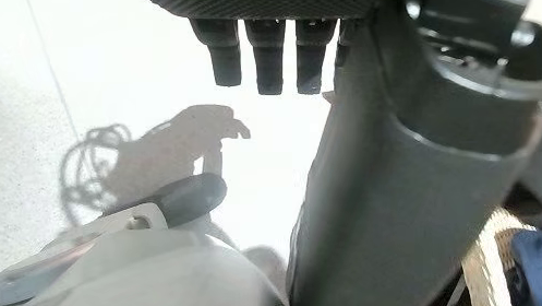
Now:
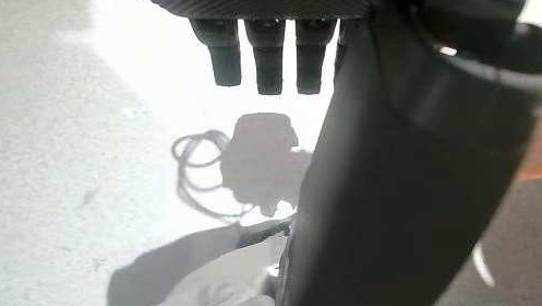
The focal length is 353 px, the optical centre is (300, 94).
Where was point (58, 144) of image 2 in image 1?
out of view
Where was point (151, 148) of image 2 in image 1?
[1, 138]
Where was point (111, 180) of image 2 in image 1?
out of view
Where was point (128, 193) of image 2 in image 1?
out of view
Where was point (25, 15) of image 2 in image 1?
out of view
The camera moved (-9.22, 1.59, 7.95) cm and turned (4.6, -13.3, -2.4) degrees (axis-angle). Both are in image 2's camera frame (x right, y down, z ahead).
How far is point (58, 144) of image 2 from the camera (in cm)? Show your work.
In image 1: out of view, so can't triangulate
Depth ~ 52.2 cm
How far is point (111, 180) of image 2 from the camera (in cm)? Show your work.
In image 1: out of view, so can't triangulate
Depth ~ 51.2 cm
